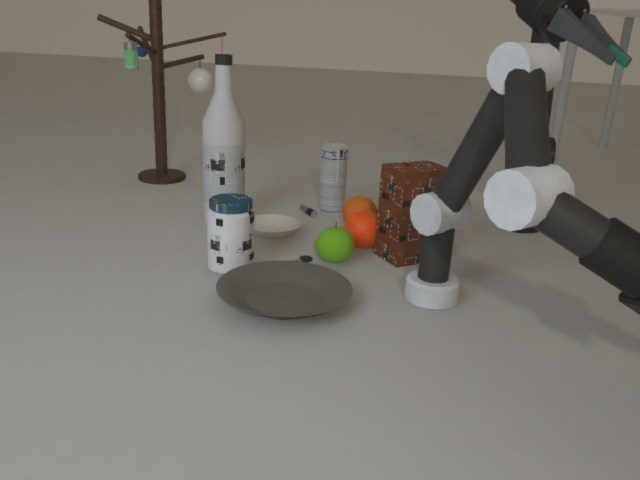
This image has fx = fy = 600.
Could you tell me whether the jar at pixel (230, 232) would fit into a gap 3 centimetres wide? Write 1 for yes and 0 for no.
0
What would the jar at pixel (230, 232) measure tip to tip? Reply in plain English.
I make the jar at pixel (230, 232) about 11.2 centimetres.
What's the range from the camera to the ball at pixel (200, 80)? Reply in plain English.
I'd estimate 137.8 centimetres.
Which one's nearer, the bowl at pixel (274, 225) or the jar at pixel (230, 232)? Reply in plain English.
The jar, it seems.
